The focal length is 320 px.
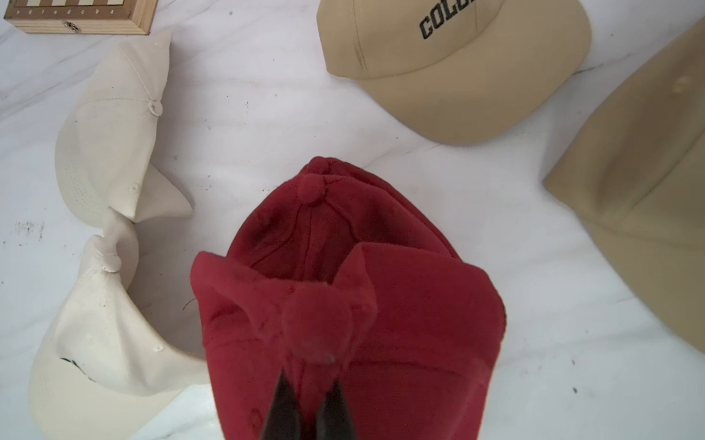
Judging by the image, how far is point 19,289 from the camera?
35.0 cm

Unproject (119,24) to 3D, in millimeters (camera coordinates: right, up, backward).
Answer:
(-288, 225, -344)

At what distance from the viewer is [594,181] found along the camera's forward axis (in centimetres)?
25.8

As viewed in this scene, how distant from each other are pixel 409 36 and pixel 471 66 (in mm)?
58

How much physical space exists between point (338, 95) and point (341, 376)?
26.7cm

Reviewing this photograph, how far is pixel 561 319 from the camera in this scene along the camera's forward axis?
10.60 inches

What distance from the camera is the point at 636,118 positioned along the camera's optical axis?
0.235 meters

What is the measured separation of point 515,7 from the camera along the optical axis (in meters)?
0.274

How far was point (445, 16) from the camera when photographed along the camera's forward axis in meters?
0.249

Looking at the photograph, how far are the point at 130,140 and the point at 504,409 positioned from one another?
1.170ft

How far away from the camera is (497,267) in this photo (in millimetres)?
279

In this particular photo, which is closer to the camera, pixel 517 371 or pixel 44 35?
pixel 517 371

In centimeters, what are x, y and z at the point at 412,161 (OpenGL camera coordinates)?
(5.1, 5.0, -29.6)

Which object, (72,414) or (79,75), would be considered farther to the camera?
(79,75)

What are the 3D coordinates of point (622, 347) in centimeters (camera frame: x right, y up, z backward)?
(18.5, -8.2, -26.2)

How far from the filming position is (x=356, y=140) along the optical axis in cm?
30.4

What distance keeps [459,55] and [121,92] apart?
0.950 ft

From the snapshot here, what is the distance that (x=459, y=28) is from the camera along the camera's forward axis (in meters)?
0.258

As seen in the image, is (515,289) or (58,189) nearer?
(515,289)

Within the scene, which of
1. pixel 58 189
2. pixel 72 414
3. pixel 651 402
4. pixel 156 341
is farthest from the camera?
pixel 58 189

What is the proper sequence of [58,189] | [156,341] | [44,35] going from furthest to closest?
[44,35] > [58,189] > [156,341]

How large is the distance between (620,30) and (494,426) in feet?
1.008

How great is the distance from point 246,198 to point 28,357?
1.067ft
